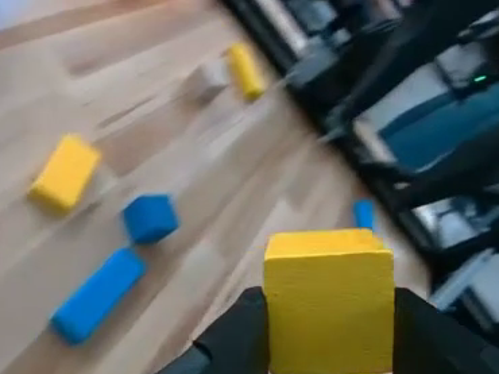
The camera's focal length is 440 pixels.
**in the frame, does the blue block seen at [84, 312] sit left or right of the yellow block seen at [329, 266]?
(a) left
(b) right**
a

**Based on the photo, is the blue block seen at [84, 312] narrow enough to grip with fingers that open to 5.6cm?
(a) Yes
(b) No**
a

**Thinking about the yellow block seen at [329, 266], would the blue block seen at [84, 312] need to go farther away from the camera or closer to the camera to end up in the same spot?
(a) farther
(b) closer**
b

